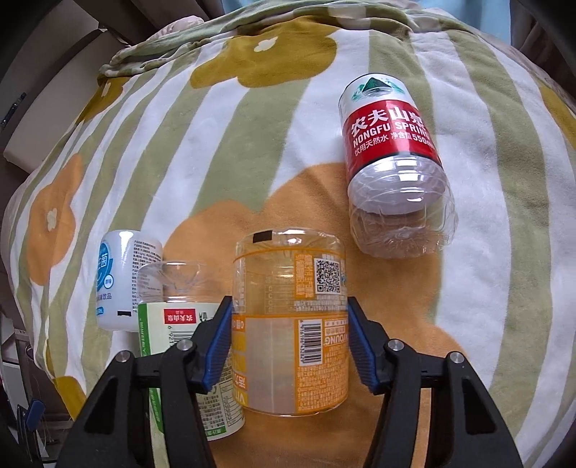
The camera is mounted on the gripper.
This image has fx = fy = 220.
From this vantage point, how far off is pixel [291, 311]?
0.087 m.
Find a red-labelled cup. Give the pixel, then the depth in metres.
[392, 162], 0.096 m
